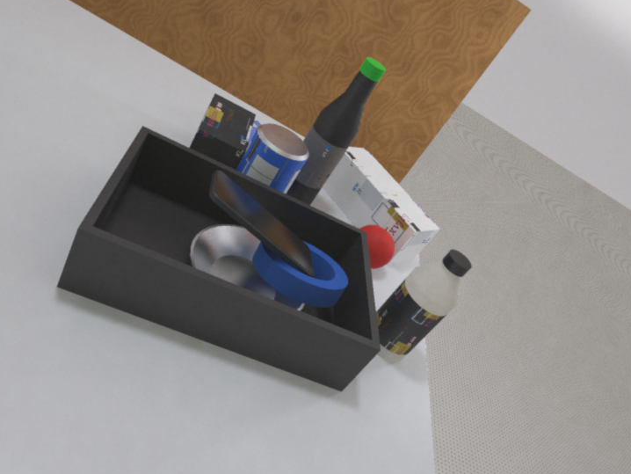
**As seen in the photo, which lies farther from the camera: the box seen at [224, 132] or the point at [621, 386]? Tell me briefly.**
I think the point at [621, 386].

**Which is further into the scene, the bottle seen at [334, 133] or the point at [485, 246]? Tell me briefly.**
The point at [485, 246] is deeper.

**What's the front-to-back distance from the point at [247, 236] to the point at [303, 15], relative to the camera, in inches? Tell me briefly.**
I'd say 16.6 in.

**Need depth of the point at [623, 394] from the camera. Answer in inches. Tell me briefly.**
The point at [623, 394] sits about 94.1 in away.

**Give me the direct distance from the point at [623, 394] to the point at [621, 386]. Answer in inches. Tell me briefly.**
Close to 2.2 in.

